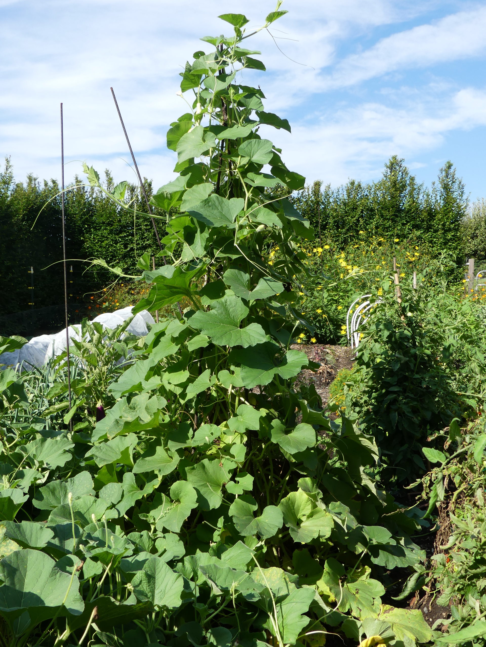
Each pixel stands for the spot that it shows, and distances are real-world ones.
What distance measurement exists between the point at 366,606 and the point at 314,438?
0.56 m

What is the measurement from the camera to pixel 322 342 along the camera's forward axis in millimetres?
7043

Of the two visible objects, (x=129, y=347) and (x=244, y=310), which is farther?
(x=129, y=347)

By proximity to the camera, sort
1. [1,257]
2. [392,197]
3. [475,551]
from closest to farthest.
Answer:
[475,551] → [1,257] → [392,197]

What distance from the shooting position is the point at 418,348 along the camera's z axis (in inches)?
105

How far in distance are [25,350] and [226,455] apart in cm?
271

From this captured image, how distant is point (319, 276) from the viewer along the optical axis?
1642 millimetres

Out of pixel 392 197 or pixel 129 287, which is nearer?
pixel 129 287

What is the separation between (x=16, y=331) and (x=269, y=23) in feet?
32.1

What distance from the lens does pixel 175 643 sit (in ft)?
3.43

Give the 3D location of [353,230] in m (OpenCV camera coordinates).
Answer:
(2.96, -2.48, 12.88)

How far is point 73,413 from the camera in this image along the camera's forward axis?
1.86 meters

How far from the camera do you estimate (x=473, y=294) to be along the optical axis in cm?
691

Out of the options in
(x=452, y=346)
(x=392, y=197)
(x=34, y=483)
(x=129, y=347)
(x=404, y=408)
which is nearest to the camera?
(x=34, y=483)

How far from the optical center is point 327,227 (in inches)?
501

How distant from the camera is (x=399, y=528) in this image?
173cm

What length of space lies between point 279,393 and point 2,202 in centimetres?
1051

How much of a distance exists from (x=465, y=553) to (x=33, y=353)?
3.24 metres

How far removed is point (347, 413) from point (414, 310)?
0.75 m

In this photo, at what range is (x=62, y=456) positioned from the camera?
1.49 m

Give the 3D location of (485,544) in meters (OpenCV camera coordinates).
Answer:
(0.62, 0.57, 1.23)

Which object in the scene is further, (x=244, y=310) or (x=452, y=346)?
(x=452, y=346)

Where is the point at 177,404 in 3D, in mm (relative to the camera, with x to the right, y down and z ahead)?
(-207, 254, 1515)
